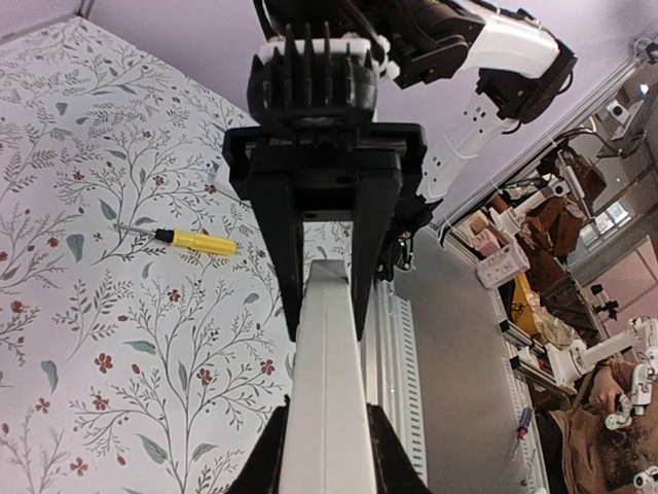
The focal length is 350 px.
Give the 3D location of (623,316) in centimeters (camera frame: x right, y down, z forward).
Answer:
(312.4, 77.9, 270.7)

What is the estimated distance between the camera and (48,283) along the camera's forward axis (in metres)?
0.25

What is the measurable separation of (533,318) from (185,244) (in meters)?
1.27

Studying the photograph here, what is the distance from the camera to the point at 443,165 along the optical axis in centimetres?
48.5

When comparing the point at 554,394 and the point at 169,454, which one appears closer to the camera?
the point at 169,454

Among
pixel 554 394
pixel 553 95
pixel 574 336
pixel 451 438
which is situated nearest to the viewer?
pixel 553 95

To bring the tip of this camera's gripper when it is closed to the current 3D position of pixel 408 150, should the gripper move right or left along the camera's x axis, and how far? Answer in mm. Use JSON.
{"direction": "right", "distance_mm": 41}

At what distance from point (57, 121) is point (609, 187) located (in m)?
5.32

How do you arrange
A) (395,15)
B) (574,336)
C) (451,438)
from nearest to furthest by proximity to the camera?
(395,15) → (451,438) → (574,336)

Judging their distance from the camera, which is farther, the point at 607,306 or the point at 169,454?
the point at 607,306

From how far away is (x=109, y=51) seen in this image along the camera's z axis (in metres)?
0.49

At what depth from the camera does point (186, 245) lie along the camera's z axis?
372mm

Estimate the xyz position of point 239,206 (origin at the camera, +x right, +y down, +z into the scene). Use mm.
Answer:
(-120, -50, 476)

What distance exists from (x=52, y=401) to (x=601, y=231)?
5.23m

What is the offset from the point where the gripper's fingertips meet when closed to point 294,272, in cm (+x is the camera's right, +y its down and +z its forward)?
(-1.4, -3.8, 6.2)

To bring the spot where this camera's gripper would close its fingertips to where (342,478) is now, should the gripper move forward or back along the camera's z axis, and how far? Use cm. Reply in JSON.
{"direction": "back", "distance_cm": 3.5}

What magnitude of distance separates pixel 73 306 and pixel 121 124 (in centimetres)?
28.2

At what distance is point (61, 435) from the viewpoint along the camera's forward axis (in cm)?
18.7

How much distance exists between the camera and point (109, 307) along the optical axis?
27.9 cm

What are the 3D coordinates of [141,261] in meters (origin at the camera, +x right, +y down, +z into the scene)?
(-0.191, 0.020, 0.329)

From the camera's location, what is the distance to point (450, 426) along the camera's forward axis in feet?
1.54

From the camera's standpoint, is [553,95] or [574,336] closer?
[553,95]

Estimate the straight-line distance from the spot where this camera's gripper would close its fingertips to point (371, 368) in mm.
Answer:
376

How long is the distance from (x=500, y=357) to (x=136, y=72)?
950 mm

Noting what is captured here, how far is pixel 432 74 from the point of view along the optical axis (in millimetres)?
218

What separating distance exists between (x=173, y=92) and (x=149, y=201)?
0.27 metres

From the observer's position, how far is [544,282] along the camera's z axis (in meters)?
3.84
